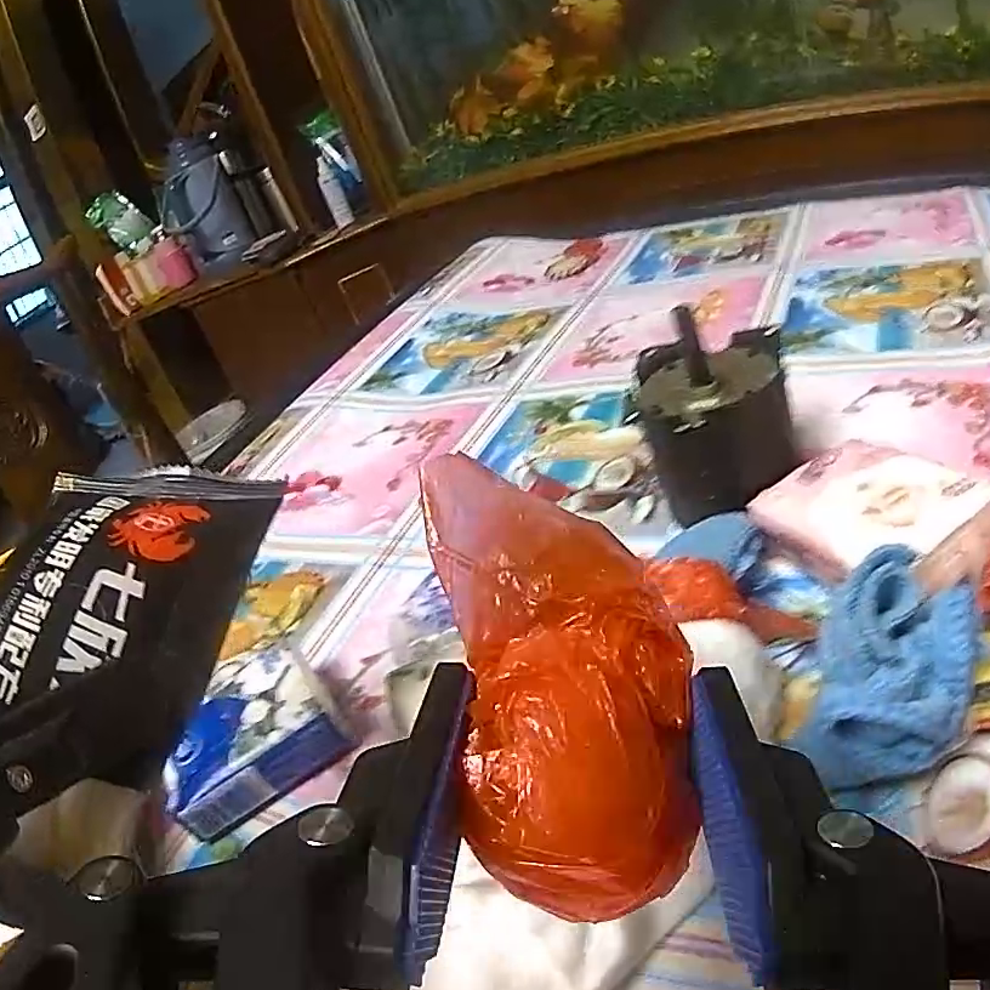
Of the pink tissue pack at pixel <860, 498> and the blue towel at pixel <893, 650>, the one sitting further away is the pink tissue pack.
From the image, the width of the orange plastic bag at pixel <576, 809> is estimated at 0.032 m.
